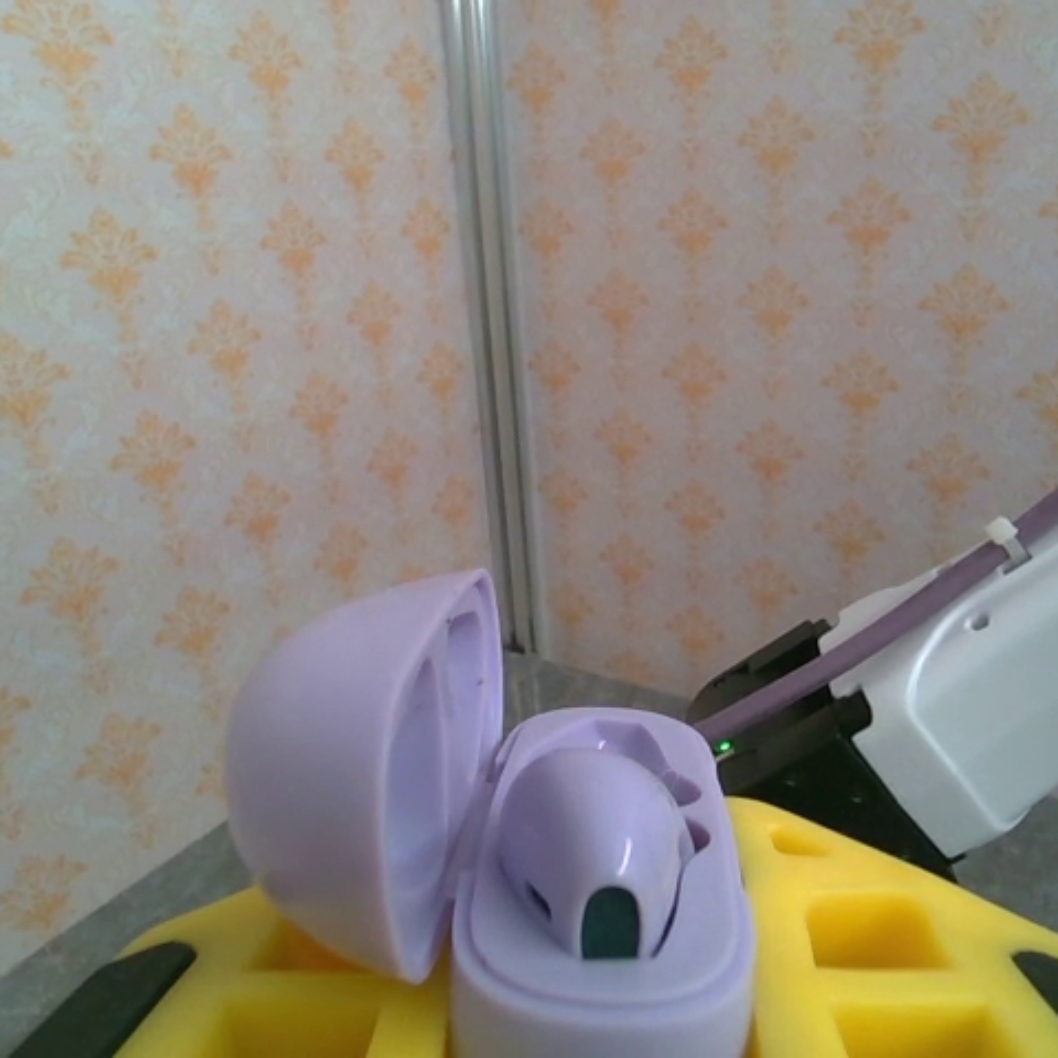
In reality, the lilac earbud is 14 mm wide.
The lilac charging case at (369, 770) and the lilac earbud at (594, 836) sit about 15 mm from each other.
